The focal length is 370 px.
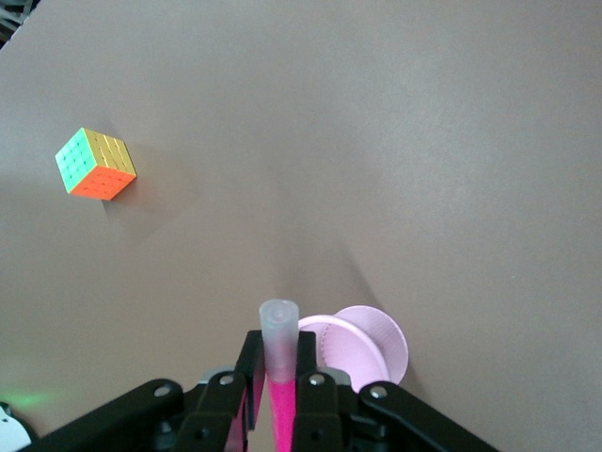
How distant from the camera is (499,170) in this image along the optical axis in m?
0.301

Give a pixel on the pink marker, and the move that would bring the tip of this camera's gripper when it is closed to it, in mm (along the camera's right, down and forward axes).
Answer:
[278,330], offset (0, -22, -17)

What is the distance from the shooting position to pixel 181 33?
46.1 centimetres

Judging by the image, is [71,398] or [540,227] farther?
[71,398]

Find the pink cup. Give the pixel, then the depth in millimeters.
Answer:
(368, 341), 241 millimeters

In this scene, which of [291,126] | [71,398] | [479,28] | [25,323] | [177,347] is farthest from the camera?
[25,323]

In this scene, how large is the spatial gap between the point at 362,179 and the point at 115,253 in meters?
0.345

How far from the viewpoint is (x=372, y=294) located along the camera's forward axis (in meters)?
0.338

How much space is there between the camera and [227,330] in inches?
15.76

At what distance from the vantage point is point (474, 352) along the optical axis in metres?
0.299

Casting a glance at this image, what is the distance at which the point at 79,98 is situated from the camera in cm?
53.7

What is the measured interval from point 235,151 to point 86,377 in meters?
0.368

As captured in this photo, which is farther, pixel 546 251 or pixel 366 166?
pixel 366 166

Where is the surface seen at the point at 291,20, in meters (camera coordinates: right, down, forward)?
(-0.013, -0.229, 0.396)

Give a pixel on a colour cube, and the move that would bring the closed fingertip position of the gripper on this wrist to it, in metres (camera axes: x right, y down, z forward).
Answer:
(95, 164), offset (-0.233, -0.139, 0.259)

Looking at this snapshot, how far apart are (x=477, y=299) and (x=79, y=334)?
0.504 m

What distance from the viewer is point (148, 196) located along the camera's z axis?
465 mm

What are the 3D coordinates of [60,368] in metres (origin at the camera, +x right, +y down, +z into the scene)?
(-0.344, 0.196, 0.512)

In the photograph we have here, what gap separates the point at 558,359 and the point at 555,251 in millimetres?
81

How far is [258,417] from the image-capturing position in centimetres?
37.5
